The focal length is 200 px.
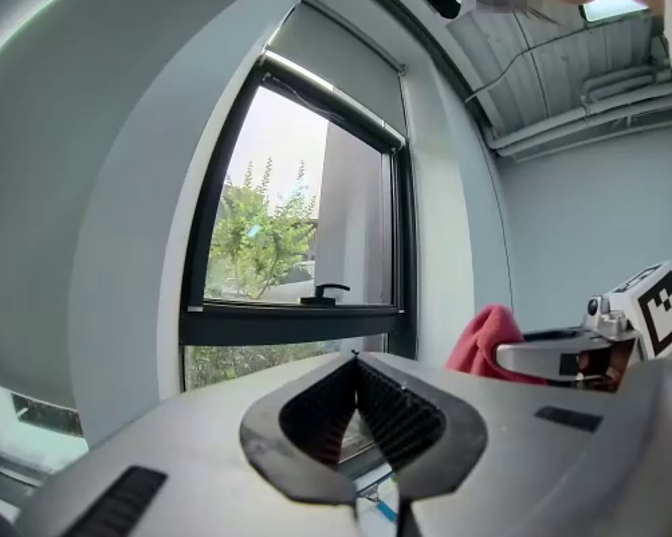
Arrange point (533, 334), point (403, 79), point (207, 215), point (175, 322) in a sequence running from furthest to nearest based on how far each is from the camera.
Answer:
1. point (403, 79)
2. point (207, 215)
3. point (175, 322)
4. point (533, 334)

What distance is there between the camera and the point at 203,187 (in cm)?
39.5

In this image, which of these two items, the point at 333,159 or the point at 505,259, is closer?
the point at 333,159

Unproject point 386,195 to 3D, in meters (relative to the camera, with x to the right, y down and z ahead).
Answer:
(0.229, -0.331, 0.858)

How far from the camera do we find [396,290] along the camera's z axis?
774 millimetres

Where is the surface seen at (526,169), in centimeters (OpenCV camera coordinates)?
(183.8, -93.1, 133.9)

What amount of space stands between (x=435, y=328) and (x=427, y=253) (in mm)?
292

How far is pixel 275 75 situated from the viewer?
1.675 feet

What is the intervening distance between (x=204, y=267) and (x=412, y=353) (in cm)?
74.3

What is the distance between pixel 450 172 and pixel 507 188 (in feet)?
4.974

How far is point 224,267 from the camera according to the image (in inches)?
20.39

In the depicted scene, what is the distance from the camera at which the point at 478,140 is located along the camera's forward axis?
1.102m

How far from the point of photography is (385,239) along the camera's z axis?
2.743ft

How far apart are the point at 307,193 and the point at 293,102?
398mm

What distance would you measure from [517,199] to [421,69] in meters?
1.476

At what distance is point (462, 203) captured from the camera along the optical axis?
63.4cm

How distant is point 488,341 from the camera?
153 millimetres

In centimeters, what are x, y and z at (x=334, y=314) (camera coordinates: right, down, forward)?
(-0.5, 13.8, 59.7)

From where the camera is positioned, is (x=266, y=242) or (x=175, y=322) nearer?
(x=175, y=322)

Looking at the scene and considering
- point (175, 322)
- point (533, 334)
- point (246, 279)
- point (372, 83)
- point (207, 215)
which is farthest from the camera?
point (372, 83)

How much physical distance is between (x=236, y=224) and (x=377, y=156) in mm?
801

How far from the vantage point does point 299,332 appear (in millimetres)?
535

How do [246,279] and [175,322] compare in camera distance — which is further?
[246,279]
